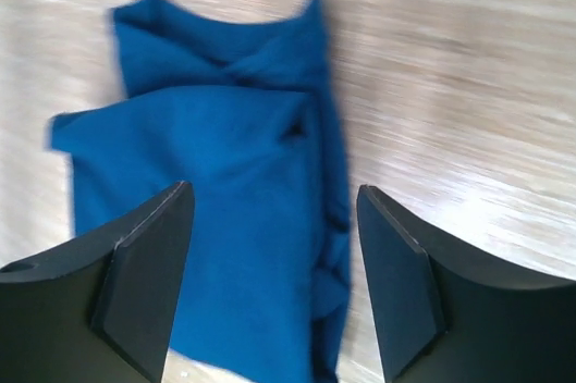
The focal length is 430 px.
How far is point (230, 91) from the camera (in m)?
0.244
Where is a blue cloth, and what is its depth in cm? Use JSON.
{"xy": [229, 112], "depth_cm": 24.2}
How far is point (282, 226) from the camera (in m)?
0.233
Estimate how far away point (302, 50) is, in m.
0.230
